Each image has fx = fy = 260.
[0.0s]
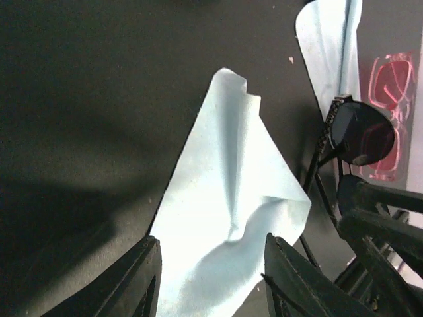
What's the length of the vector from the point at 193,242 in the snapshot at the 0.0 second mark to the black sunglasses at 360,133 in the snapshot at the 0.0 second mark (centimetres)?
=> 16.8 centimetres
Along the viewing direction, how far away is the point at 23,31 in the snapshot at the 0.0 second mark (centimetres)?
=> 7.6 centimetres
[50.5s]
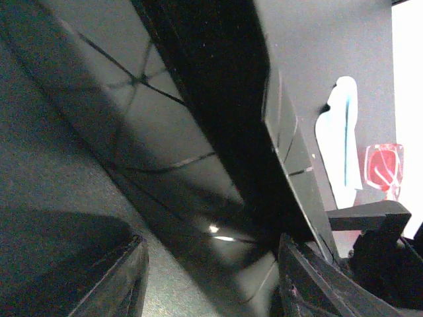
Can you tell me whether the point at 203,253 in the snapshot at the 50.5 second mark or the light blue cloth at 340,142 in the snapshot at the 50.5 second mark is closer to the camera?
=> The point at 203,253 in the snapshot at the 50.5 second mark
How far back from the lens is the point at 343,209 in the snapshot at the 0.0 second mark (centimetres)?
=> 26.1 centimetres
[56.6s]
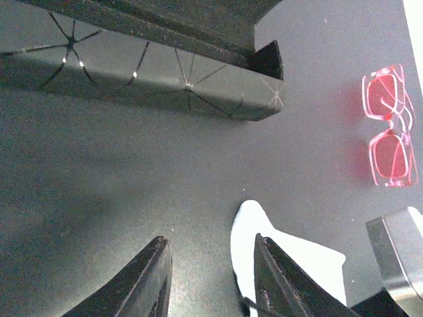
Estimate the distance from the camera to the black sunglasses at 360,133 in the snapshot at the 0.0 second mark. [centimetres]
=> 21.3 centimetres
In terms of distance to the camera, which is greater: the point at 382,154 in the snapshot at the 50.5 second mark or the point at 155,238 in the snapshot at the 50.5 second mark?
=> The point at 382,154 in the snapshot at the 50.5 second mark
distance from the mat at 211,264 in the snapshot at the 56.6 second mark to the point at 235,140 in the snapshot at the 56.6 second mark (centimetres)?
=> 8.2 centimetres
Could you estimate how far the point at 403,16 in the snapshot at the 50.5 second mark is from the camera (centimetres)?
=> 66.8 centimetres
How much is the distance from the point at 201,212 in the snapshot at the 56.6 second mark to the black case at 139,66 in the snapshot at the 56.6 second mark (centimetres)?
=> 8.8 centimetres
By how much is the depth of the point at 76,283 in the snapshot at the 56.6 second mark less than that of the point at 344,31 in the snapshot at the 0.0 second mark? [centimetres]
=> 12.3 centimetres
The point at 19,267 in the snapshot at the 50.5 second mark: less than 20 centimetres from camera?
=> Yep
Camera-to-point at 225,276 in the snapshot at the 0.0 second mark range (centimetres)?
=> 13.8 centimetres
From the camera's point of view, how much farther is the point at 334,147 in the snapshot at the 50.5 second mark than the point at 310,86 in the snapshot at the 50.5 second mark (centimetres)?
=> 3.9 centimetres
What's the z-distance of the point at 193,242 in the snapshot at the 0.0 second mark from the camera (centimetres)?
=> 13.1 centimetres
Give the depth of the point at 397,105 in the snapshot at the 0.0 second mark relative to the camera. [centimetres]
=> 29.1 centimetres
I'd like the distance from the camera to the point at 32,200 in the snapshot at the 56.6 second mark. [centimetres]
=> 10.5 centimetres
